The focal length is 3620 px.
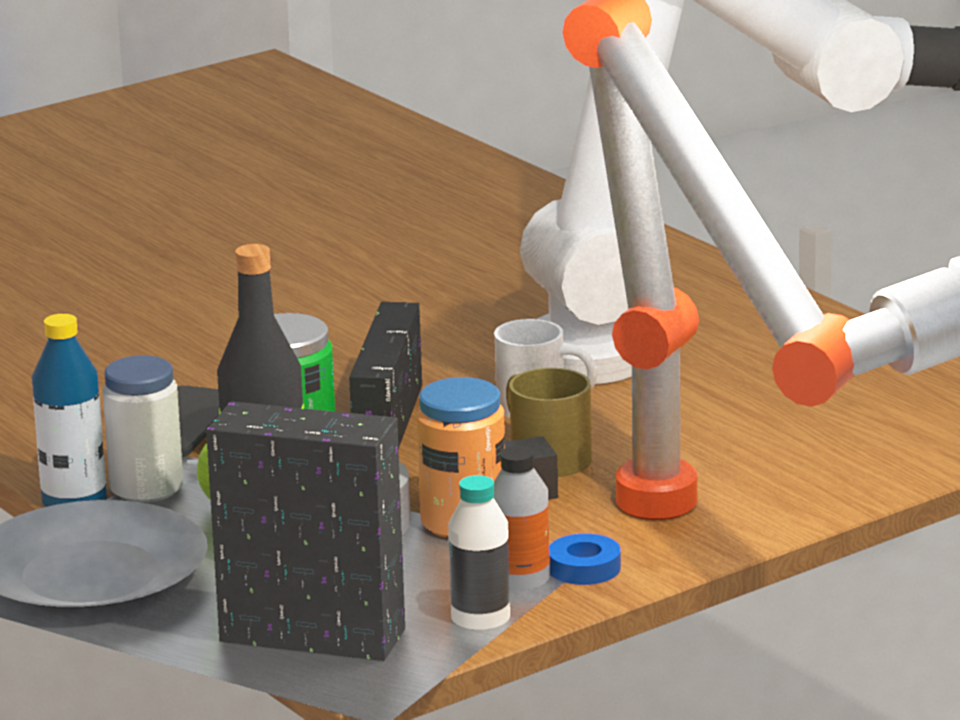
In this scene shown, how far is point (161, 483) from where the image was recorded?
343.6 centimetres

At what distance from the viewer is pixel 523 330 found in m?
3.627

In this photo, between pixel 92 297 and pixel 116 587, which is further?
pixel 92 297

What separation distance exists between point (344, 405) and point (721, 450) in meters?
0.392

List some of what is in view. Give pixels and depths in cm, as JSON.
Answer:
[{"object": "jar", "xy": [142, 429], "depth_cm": 340.8}, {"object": "plate", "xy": [96, 553], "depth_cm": 333.9}]

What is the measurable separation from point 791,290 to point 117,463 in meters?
0.746

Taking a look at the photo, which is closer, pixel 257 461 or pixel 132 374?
pixel 257 461

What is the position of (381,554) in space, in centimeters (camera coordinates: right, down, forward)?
(-8.4, 16.7, 310.3)

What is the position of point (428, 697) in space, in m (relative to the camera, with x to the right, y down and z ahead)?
(-0.044, 0.289, 3.108)

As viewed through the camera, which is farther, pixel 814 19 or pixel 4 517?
pixel 4 517

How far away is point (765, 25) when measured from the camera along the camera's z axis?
3.644 meters

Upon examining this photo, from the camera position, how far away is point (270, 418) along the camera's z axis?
3117 mm

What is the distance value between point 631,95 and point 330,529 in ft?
1.527

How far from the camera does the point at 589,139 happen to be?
3.612 m

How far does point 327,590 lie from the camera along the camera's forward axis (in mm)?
3129

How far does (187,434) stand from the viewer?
356.5 cm

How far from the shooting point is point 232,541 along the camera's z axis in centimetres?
313.7

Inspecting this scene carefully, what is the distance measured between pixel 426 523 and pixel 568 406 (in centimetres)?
19.1
